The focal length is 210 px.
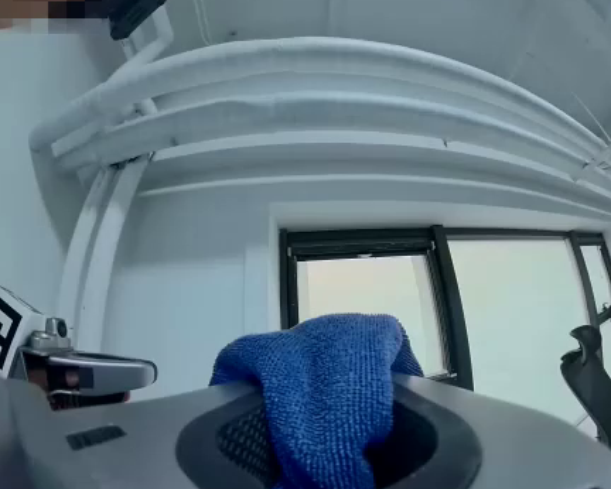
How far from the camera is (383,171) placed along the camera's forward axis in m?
1.00

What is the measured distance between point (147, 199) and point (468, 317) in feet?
6.29

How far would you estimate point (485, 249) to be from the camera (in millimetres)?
1185

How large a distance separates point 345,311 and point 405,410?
1.09m

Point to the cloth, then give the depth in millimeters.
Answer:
(314,407), 64 millimeters

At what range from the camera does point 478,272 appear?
112.3 cm

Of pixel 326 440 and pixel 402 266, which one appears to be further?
pixel 402 266

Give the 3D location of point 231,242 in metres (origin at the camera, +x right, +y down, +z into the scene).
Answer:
(-0.310, -0.011, 0.878)

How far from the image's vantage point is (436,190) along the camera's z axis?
3.130 ft

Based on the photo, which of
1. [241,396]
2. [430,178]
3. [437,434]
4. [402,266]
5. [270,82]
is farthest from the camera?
[402,266]

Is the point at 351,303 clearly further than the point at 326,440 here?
Yes

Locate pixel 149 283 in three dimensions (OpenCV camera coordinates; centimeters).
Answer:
(-68.0, 15.6, 82.1)

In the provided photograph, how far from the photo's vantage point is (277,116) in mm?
757

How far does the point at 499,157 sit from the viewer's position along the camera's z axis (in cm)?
88.5

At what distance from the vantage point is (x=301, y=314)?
1.10 metres

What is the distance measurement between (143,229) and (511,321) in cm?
219.3

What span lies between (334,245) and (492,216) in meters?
1.01

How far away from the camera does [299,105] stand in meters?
0.74
